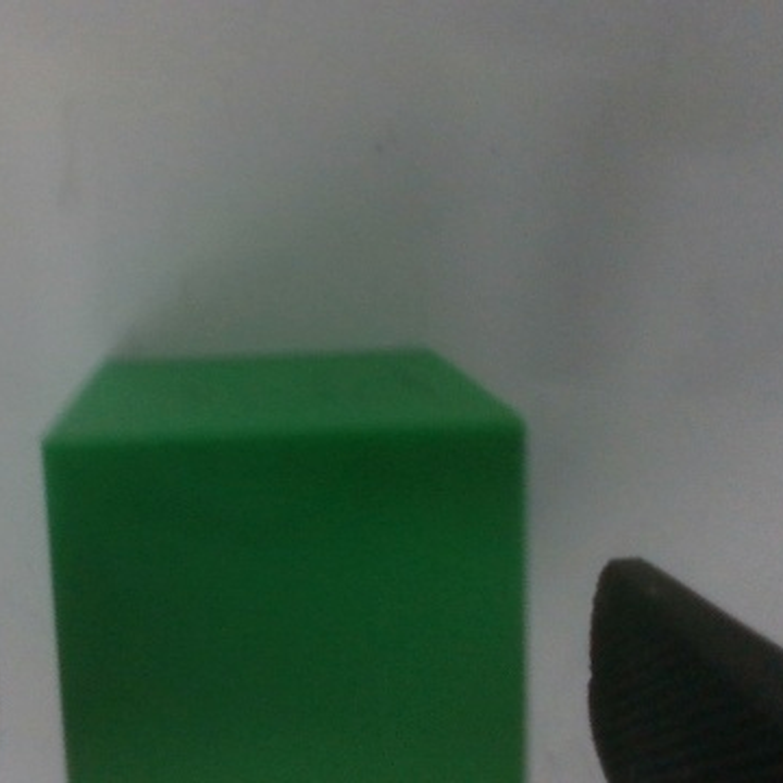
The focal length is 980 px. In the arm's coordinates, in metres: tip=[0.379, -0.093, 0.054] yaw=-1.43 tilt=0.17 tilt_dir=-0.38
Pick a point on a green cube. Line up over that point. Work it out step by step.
Green cube: pixel (288, 488)
Spot straight below the gripper: (288, 648)
Offset right in the image ≈ 0.000 m
Offset up in the image ≈ 0.022 m
Image right, in the arm's axes = (cos(yaw), sin(yaw)) = (cos(-1.43), sin(-1.43)) = (0.140, -0.990)
Image up, in the arm's axes = (-sin(yaw), cos(yaw)) = (0.990, 0.140)
Move = offset right × image right + offset up × image up = 0.000 × (0.140, -0.990) + 0.022 × (0.990, 0.140) = (0.022, 0.003) m
New position = tip + move = (0.379, -0.093) + (0.022, 0.003) = (0.401, -0.090) m
Length of the move = √(0.022² + 0.003²) = 0.022 m
Lined up already (within 0.02 m)? 0.022 ≥ 0.02, so no
